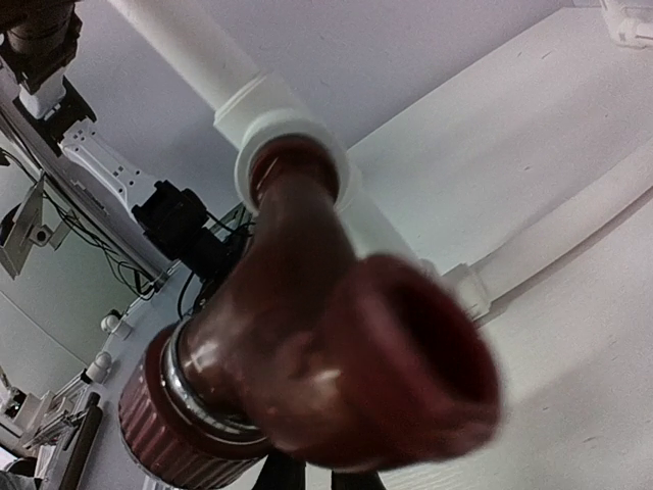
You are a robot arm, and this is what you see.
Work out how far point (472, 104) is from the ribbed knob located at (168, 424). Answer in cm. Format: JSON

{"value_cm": 46.9}

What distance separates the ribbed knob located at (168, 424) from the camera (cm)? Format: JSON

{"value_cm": 7.2}

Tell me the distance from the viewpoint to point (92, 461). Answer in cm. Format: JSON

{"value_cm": 36.4}

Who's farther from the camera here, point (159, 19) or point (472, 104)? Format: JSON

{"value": "point (472, 104)"}

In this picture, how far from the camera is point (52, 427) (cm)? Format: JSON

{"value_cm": 54.0}

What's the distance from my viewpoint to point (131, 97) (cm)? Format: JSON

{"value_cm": 55.4}

